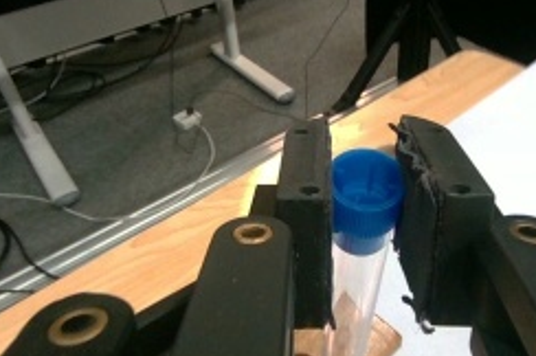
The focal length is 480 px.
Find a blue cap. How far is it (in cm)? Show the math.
Pixel: (365, 170)
Endpoints: (367, 150), (367, 253)
Size in pixels = 253 - 150 = 103 px
True size ≈ 2.1 cm
Depth = focal length × true size / size in pixels = 480 × 2.1 / 103 = 9.8 cm
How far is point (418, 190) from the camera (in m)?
0.08
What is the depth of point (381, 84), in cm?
168.3
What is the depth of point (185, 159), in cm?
142.2
